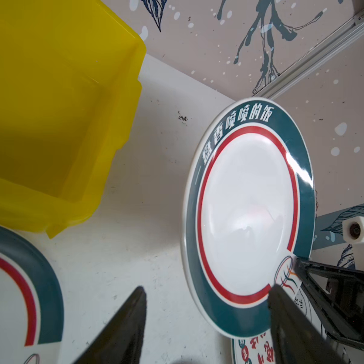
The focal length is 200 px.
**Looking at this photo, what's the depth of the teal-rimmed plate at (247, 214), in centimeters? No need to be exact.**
19 cm

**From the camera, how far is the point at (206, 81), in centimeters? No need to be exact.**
60 cm

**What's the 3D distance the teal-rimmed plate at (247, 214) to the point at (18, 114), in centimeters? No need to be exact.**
26 cm

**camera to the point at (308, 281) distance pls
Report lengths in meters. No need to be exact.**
0.21 m

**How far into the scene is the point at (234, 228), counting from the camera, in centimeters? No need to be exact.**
18 cm

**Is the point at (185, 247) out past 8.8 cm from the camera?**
yes

